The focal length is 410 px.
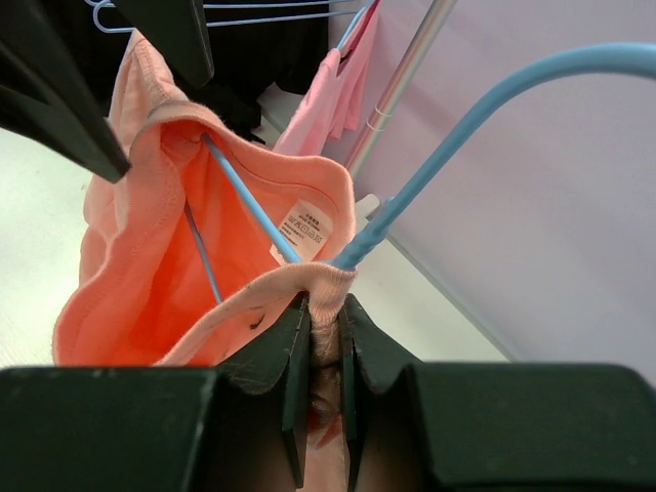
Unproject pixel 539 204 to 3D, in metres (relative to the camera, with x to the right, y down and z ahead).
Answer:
(0.323, -0.060, 0.602)

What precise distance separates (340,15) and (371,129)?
0.282 meters

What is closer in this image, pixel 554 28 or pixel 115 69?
pixel 554 28

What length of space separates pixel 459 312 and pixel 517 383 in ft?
2.452

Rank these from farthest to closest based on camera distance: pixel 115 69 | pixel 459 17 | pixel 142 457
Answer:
pixel 115 69, pixel 459 17, pixel 142 457

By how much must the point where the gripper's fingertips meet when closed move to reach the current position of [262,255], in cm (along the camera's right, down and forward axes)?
(-3.0, -1.5, 4.7)

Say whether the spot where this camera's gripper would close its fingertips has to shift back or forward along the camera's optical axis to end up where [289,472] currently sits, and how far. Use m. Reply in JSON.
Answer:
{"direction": "back", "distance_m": 0.070}

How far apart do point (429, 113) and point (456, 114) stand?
0.044 m

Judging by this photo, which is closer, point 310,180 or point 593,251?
point 310,180

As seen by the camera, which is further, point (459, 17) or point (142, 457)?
point (459, 17)

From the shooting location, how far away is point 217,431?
0.127 feet

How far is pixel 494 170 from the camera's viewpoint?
622 millimetres

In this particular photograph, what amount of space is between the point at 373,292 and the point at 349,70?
34.7 cm

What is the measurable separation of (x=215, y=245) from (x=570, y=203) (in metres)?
0.553

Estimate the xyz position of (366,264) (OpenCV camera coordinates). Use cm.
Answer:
(7.3, 3.6, 70.7)

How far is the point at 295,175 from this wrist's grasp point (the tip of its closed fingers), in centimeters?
6.8

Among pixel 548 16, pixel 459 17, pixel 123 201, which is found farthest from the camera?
pixel 459 17

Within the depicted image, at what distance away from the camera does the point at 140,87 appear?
7.45 inches

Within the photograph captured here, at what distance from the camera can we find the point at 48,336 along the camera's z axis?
45.2cm

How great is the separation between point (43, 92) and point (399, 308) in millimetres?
624

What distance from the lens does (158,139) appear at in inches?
6.49

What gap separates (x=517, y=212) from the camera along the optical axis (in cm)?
62.9

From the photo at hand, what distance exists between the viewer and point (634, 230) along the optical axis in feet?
1.773

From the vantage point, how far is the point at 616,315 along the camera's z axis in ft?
1.981

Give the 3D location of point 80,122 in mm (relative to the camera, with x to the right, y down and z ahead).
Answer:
(-73, -36, 119)

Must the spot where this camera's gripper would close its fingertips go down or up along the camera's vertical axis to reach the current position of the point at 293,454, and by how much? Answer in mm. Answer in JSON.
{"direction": "down", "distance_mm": 22}

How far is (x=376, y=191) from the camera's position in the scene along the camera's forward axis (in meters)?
0.775
